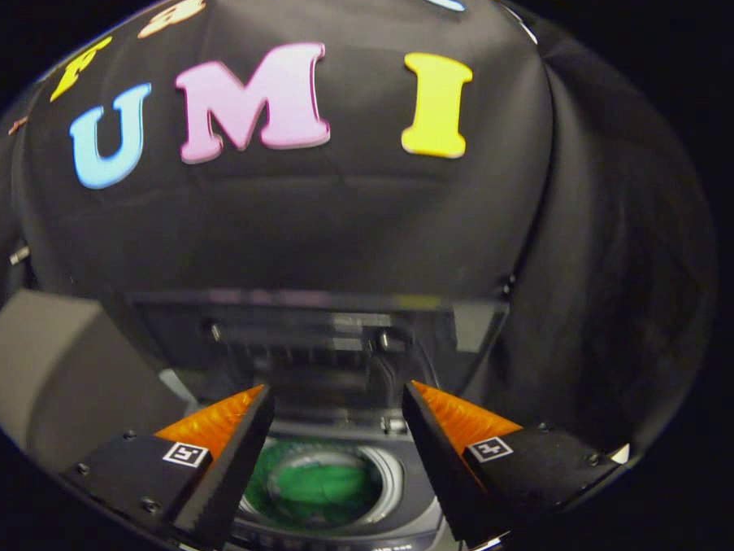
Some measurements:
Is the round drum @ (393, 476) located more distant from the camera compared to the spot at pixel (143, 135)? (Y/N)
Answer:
N.
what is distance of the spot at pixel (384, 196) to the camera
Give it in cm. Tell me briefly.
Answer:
The camera is separated from the spot at pixel (384, 196) by 58.7 centimeters.
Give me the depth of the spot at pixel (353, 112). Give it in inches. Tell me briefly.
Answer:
Relative to the camera, the spot at pixel (353, 112) sits at a depth of 18.5 inches.
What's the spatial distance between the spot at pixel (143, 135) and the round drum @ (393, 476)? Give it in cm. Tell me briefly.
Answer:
Straight-line distance, the spot at pixel (143, 135) to the round drum @ (393, 476): 95.5 centimeters.
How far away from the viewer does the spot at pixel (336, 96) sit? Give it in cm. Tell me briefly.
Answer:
Seen from the camera, the spot at pixel (336, 96) lies at a depth of 44.4 centimeters.
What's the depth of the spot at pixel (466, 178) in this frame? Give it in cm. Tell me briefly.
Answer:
Measured from the camera, the spot at pixel (466, 178) is 57.4 centimeters away.
